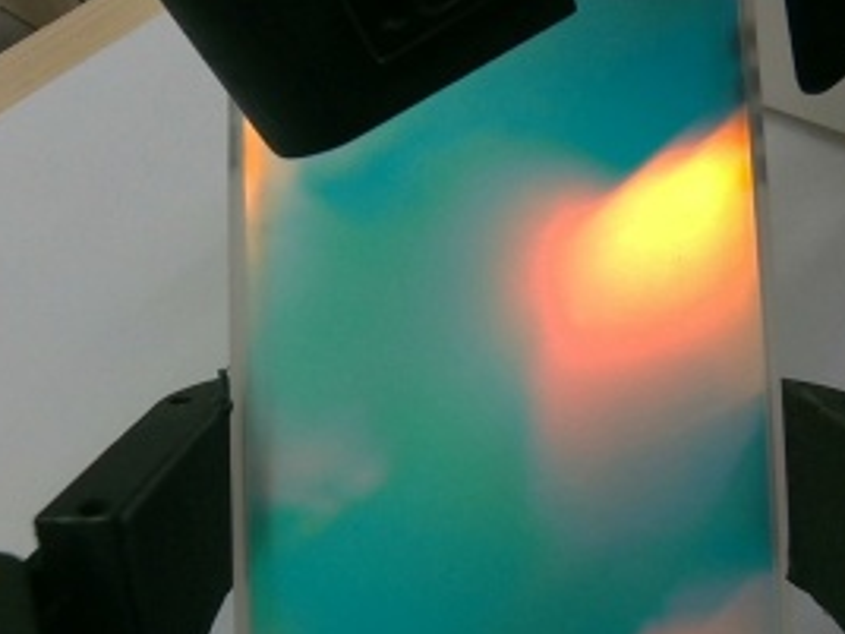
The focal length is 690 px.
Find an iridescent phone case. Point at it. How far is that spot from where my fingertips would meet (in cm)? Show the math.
Where the fingertips would meet: at (509, 414), depth ≈ 11.4 cm
Iridescent phone case: at (502, 455), depth ≈ 8.0 cm
Ahead = object depth - fingertip depth = 8.0 - 11.4 = -3.4 cm
Right of the fingertips ≈ -0.4 cm
Down from the fingertips ≈ 0.3 cm
Distance = sqrt(ahead^2 + right^2 + down^2) = sqrt((-3.4)^2 + (-0.4)^2 + 0.3^2) = 3.4 cm
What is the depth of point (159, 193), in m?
0.283
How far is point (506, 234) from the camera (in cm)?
8.1
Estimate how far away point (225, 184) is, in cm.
28.2
